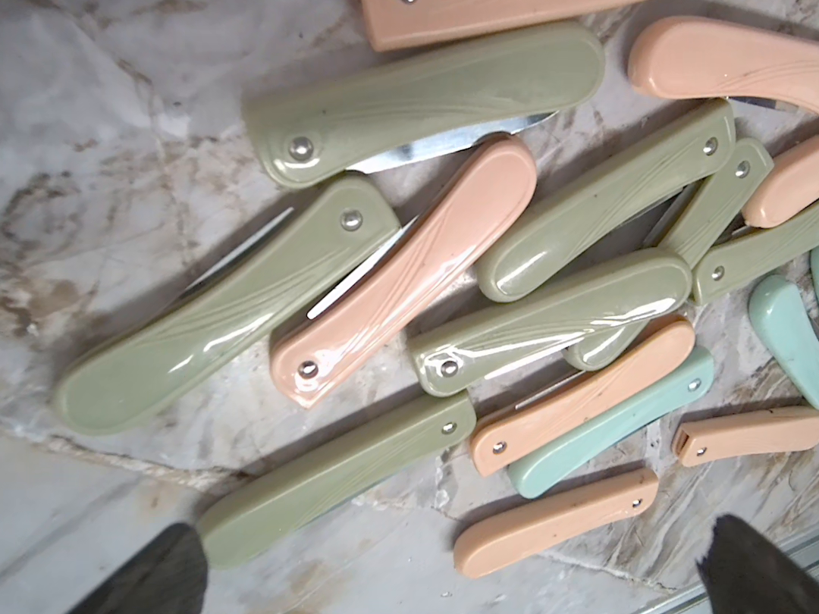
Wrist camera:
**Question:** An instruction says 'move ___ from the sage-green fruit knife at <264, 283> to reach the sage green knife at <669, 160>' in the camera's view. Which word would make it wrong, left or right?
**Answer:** Left

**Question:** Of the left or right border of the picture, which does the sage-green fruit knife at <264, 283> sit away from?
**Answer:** Right

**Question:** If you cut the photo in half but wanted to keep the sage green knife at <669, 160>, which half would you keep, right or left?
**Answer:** Right

